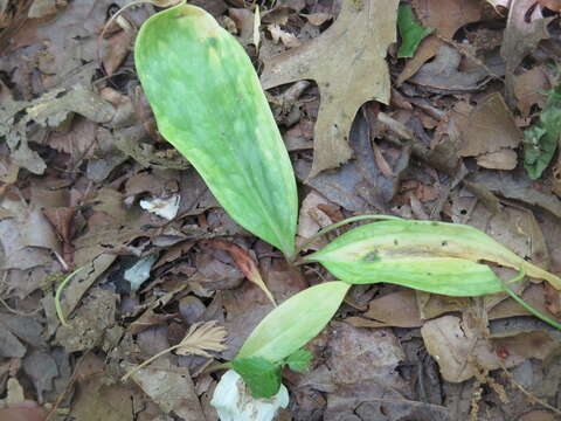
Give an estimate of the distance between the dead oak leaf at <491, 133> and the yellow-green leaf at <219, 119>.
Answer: Roughly 6.1 inches.
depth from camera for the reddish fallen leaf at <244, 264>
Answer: Roughly 19.2 inches.
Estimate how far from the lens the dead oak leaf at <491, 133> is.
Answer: Roughly 18.9 inches.
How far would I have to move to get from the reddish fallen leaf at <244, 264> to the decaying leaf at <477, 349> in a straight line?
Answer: Roughly 5.4 inches.
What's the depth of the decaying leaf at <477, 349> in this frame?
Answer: Roughly 17.8 inches.
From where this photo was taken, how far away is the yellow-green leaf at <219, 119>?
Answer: Roughly 18.9 inches.
